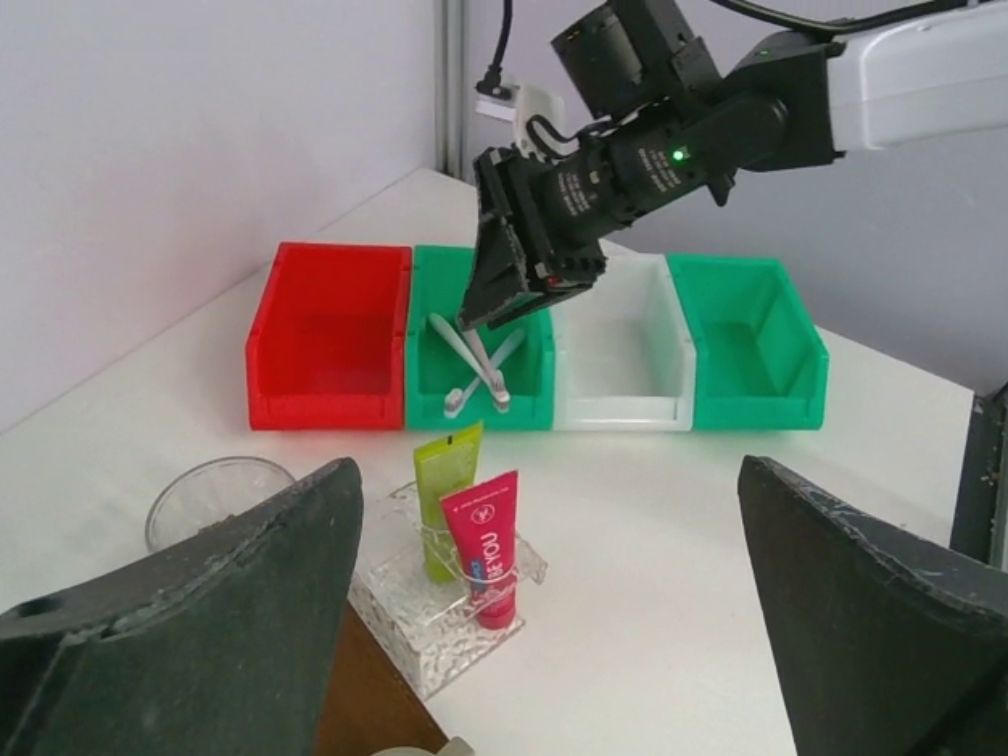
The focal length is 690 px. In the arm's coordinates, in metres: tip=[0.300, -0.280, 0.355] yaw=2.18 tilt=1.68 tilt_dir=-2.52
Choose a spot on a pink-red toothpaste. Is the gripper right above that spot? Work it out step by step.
Pink-red toothpaste: at (482, 506)
Where the gripper would land: below the image
Offset right in the image ≈ -0.022 m
Offset up in the image ≈ 0.138 m
Image right, in the arm's axes = (cos(yaw), sin(yaw)) = (cos(2.18), sin(2.18)) = (-0.572, 0.820)
Image up, in the arm's axes = (-sin(yaw), cos(yaw)) = (-0.820, -0.572)
Move = offset right × image right + offset up × image up = -0.022 × (-0.572, 0.820) + 0.138 × (-0.820, -0.572) = (-0.101, -0.097) m
New position = tip + move = (0.300, -0.280) + (-0.101, -0.097) = (0.199, -0.377) m
Distance to move = √((-0.101)² + (-0.097)²) = 0.140 m
Lined up (within 0.02 m)? 0.140 ≥ 0.02, so no
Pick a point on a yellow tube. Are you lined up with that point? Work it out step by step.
Yellow tube: at (448, 455)
Where the gripper would land: below the image
Offset right in the image ≈ -0.045 m
Offset up in the image ≈ 0.170 m
Image right, in the arm's axes = (cos(yaw), sin(yaw)) = (cos(2.18), sin(2.18)) = (-0.572, 0.820)
Image up, in the arm's axes = (-sin(yaw), cos(yaw)) = (-0.820, -0.572)
Move = offset right × image right + offset up × image up = -0.045 × (-0.572, 0.820) + 0.170 × (-0.820, -0.572) = (-0.114, -0.134) m
New position = tip + move = (0.300, -0.280) + (-0.114, -0.134) = (0.186, -0.414) m
Distance to move = √((-0.114)² + (-0.134)²) = 0.176 m
Lined up (within 0.02 m)? 0.176 ≥ 0.02, so no
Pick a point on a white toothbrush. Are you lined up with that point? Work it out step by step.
White toothbrush: at (458, 395)
Where the gripper would land: below the image
Offset right in the image ≈ -0.051 m
Offset up in the image ≈ 0.288 m
Image right, in the arm's axes = (cos(yaw), sin(yaw)) = (cos(2.18), sin(2.18)) = (-0.572, 0.820)
Image up, in the arm's axes = (-sin(yaw), cos(yaw)) = (-0.820, -0.572)
Move = offset right × image right + offset up × image up = -0.051 × (-0.572, 0.820) + 0.288 × (-0.820, -0.572) = (-0.207, -0.207) m
New position = tip + move = (0.300, -0.280) + (-0.207, -0.207) = (0.093, -0.487) m
Distance to move = √((-0.207)² + (-0.207)²) = 0.293 m
Lined up (within 0.02 m)? 0.293 ≥ 0.02, so no
